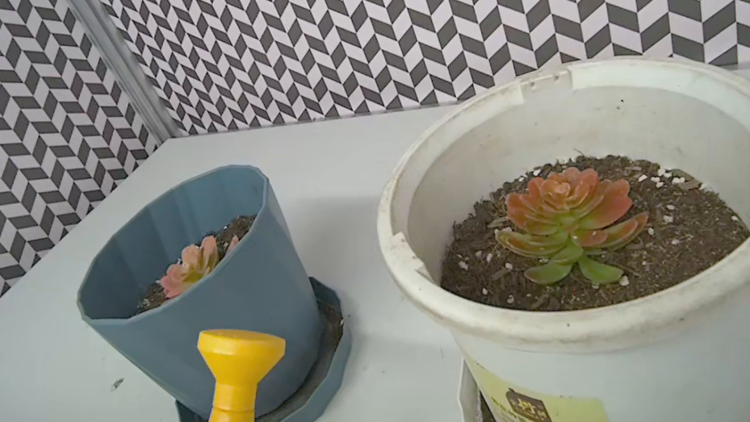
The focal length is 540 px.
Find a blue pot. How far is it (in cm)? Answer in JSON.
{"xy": [253, 294], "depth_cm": 31.7}
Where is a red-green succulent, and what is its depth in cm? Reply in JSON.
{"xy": [565, 210], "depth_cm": 25.1}
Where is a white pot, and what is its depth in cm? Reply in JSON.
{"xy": [646, 368], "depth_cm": 18.0}
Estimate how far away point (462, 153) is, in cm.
29.3
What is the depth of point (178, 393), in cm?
33.5
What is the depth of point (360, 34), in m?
0.63
